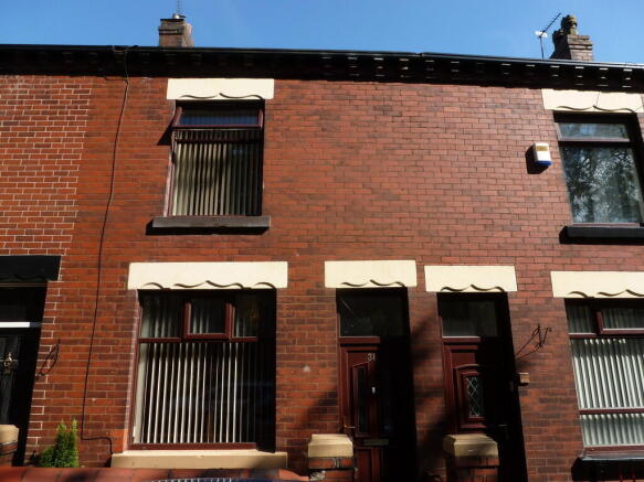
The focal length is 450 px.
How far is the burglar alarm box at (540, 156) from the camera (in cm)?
608.3
